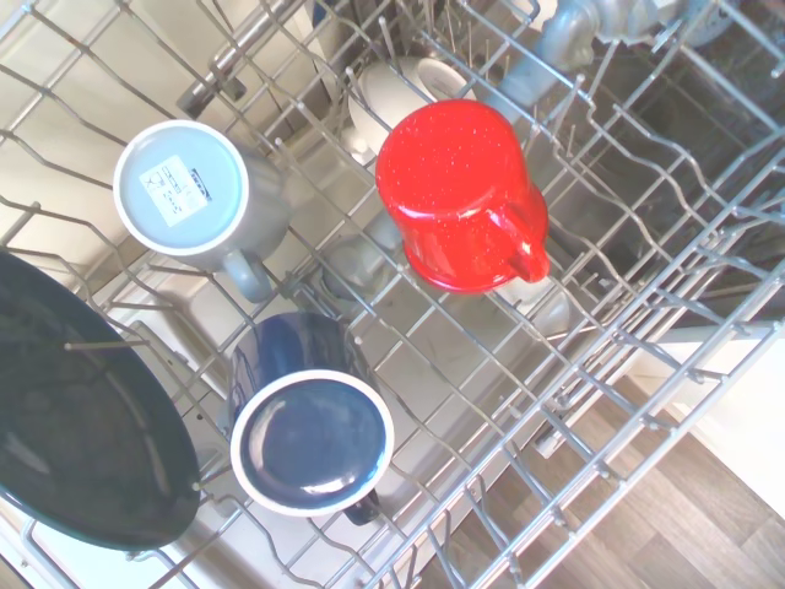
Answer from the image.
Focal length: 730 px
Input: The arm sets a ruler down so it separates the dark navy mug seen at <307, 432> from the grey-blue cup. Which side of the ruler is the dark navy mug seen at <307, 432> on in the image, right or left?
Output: right
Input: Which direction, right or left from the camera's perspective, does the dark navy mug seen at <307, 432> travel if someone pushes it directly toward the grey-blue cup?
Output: left
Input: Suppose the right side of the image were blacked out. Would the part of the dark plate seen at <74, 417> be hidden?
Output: no
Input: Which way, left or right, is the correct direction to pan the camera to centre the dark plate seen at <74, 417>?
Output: left
